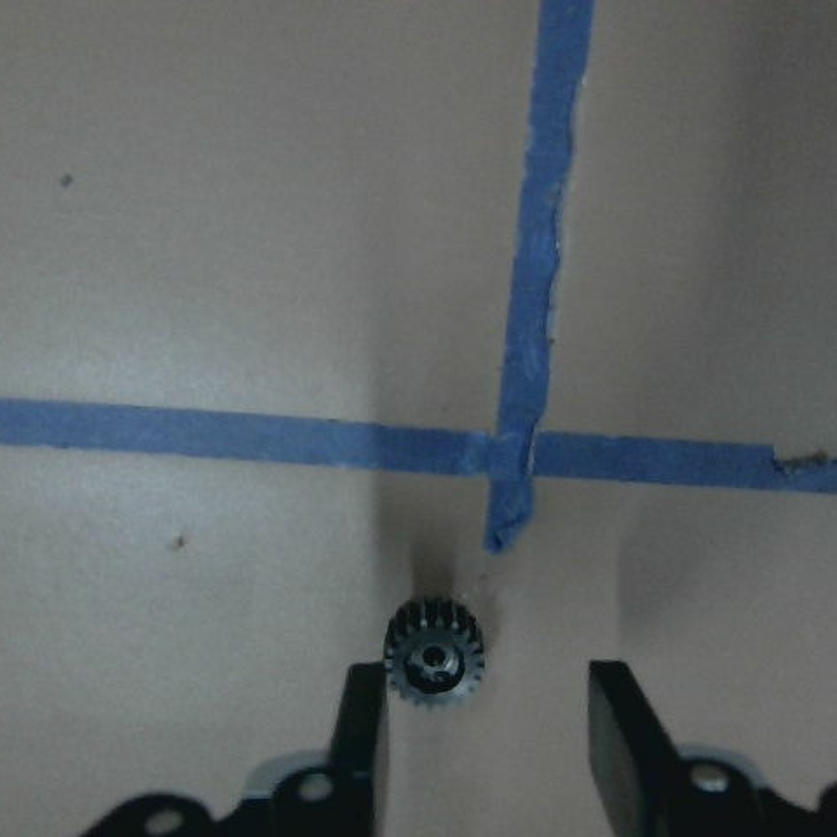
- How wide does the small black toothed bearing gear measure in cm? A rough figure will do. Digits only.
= 2
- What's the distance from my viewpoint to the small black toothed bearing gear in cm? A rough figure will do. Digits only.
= 17
